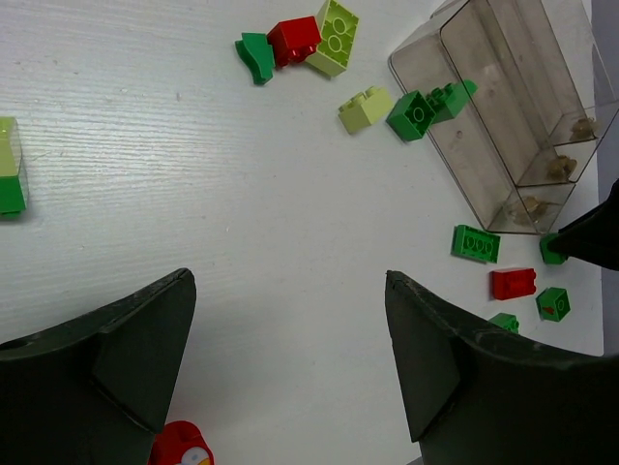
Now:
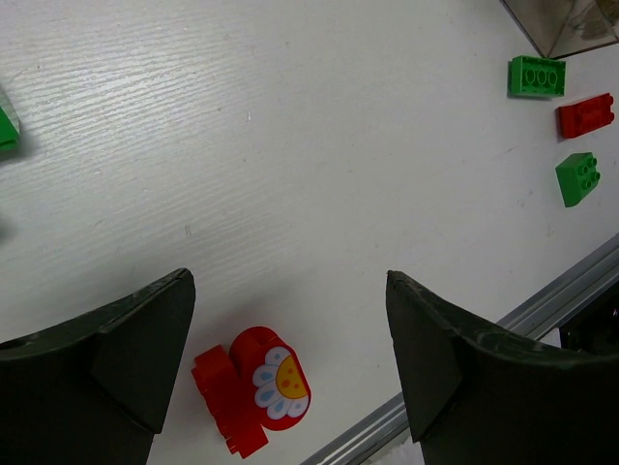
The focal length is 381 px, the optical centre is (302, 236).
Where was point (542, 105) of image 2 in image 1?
[478, 266]
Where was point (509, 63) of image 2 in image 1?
[455, 228]
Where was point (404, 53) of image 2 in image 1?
[370, 203]
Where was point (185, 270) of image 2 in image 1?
on the gripper
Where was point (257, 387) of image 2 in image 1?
out of view
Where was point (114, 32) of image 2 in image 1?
[135, 140]
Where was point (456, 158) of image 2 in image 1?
hidden
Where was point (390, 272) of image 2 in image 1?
on the gripper
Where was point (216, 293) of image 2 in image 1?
hidden
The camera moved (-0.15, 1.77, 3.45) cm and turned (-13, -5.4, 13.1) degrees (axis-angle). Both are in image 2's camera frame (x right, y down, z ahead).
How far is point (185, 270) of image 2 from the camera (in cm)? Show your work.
Match in image 1: it moves with the camera, so can't triangulate
Depth: about 14.5 cm
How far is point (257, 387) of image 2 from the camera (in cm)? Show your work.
Match in image 1: out of view, so can't triangulate
Depth: about 23.6 cm
